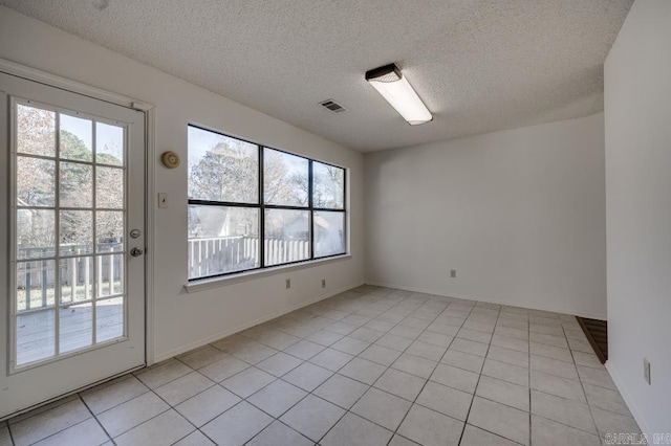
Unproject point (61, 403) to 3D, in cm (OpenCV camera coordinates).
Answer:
(-186, 122, 183)

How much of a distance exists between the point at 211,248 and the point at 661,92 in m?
3.49

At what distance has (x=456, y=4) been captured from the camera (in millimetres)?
1647

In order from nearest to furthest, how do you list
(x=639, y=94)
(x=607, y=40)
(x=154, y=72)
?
(x=639, y=94) < (x=607, y=40) < (x=154, y=72)

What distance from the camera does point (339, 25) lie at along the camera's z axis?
183cm

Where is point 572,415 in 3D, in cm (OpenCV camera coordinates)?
(151, 122, 171)

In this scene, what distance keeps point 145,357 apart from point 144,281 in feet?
2.13

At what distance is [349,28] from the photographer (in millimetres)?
1860

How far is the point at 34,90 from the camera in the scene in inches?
70.5

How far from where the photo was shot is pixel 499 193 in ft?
13.1

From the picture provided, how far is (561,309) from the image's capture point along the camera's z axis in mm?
3588

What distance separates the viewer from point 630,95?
173 centimetres

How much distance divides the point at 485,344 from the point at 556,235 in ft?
6.69

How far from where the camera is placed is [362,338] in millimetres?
2840

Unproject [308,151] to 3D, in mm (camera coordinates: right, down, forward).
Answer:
(-399, -1073, 4027)

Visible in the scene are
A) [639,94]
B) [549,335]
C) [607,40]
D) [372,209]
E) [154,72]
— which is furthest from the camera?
[372,209]

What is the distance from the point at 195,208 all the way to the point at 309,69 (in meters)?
1.75

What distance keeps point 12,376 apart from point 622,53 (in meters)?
4.52

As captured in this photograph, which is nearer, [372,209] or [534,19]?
[534,19]

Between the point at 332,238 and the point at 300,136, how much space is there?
1.83 meters

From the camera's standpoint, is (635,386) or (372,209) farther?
(372,209)

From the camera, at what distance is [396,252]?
4.91 m

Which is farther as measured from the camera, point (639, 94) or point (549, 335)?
point (549, 335)
